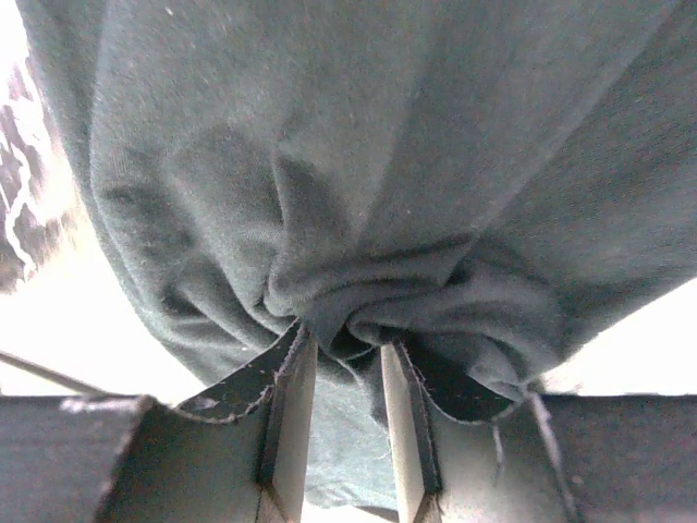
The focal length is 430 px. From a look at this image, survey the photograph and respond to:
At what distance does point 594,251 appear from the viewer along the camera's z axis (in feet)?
0.339

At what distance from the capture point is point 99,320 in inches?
8.59

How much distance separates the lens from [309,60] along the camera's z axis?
0.304ft

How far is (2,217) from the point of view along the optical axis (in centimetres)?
17.8

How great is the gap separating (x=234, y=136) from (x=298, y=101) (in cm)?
2.2

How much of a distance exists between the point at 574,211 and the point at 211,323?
4.96 inches

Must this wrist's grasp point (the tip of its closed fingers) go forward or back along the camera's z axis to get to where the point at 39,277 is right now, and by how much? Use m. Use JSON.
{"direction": "forward", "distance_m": 0.055}

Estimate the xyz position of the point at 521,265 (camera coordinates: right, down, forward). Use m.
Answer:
(0.044, 0.000, 0.111)

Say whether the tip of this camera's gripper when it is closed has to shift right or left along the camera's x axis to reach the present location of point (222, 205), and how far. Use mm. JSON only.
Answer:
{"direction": "left", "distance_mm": 36}

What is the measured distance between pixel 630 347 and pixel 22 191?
0.224 meters

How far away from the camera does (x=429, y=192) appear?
0.339ft

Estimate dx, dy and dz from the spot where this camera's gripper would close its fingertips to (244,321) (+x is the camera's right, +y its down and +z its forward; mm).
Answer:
(-37, 0, 1)

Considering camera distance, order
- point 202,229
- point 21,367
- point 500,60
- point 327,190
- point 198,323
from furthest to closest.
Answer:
point 21,367
point 198,323
point 202,229
point 327,190
point 500,60

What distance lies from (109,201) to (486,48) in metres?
0.115

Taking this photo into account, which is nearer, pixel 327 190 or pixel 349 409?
pixel 327 190

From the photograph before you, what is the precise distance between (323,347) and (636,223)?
87mm

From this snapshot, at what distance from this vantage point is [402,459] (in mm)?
95

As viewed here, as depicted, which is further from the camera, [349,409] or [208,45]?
[349,409]

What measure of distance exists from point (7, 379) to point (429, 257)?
13.83 inches

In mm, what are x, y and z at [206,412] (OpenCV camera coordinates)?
(-24, 24, 69)

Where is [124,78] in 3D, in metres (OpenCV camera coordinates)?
(-0.059, -0.048, 0.108)

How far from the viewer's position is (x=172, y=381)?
0.799 feet

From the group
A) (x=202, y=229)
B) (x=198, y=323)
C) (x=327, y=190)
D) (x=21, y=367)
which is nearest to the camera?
(x=327, y=190)

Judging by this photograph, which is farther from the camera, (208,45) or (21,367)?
(21,367)

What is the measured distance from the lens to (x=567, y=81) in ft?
0.275

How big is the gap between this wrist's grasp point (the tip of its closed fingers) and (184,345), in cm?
7.3

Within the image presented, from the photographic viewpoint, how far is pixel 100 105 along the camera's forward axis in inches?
4.57
